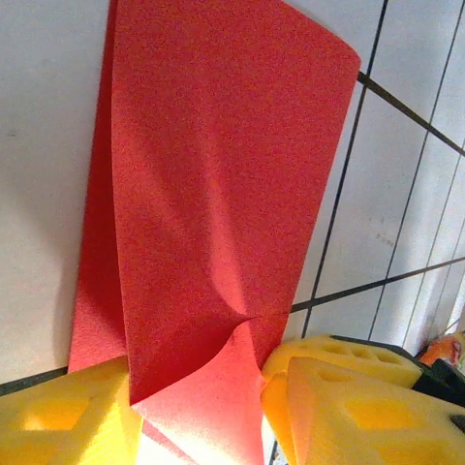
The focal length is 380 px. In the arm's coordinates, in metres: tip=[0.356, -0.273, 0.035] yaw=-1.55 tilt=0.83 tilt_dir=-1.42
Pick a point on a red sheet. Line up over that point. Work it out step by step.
Red sheet: pixel (227, 102)
Where the gripper would land: (155, 336)
Offset right in the image ≈ 0.028 m
Offset up in the image ≈ 0.062 m
Image right, in the arm's axes = (cos(yaw), sin(yaw)) = (cos(-1.55), sin(-1.55)) = (0.021, -1.000)
Image up, in the arm's axes = (-sin(yaw), cos(yaw)) = (1.000, 0.021)
Move = offset right × image right + offset up × image up = 0.028 × (0.021, -1.000) + 0.062 × (1.000, 0.021) = (0.063, -0.027) m
Target = tip + move = (0.356, -0.273) + (0.063, -0.027) = (0.419, -0.300) m
Distance to move = √(0.063² + (-0.027)²) = 0.069 m
Lined up before moving (within 0.02 m)? 0.069 ≥ 0.02, so no
